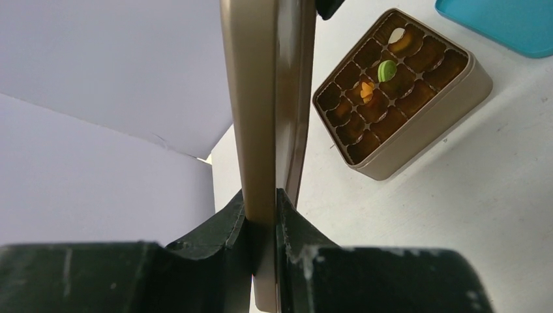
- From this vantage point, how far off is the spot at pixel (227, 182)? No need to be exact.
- 762 mm.
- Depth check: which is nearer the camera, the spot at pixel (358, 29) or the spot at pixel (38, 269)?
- The spot at pixel (38, 269).
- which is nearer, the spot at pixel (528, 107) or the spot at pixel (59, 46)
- The spot at pixel (528, 107).
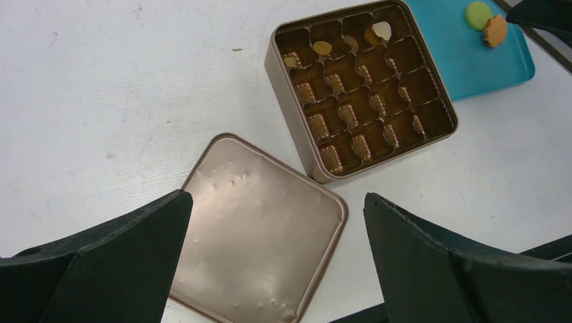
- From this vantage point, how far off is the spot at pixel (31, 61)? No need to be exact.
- 323 mm.
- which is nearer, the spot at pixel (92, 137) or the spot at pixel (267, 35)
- The spot at pixel (92, 137).
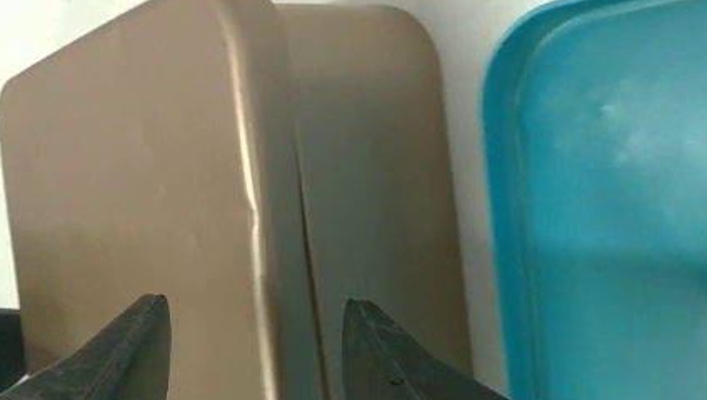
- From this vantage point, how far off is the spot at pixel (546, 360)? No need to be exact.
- 185 mm.
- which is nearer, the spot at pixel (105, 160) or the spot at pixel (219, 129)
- The spot at pixel (219, 129).
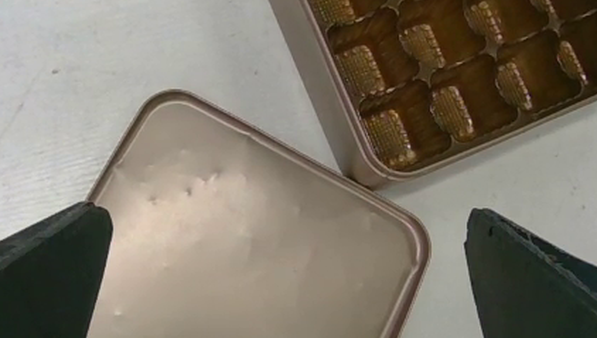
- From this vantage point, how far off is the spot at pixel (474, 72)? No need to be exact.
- 366 mm.
